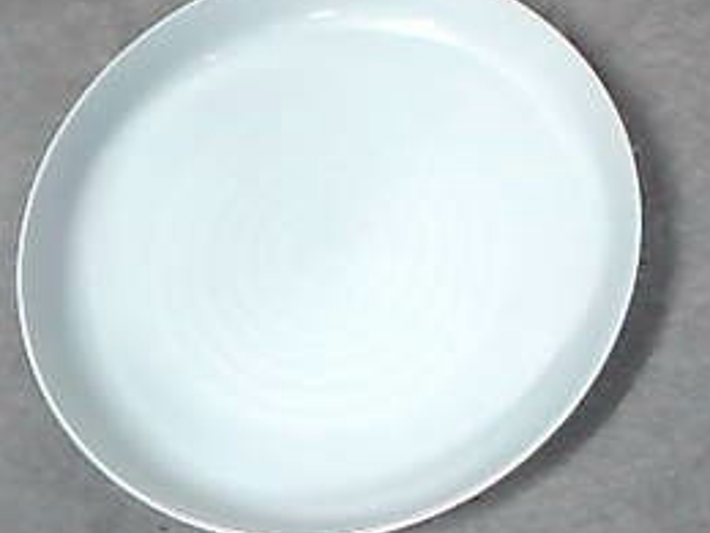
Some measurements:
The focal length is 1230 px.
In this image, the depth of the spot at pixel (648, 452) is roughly 33.7 cm.
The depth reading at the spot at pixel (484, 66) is 38.5 cm.
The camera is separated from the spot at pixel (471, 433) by 34.4 cm.
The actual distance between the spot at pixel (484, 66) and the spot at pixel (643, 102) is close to 4.8 cm.
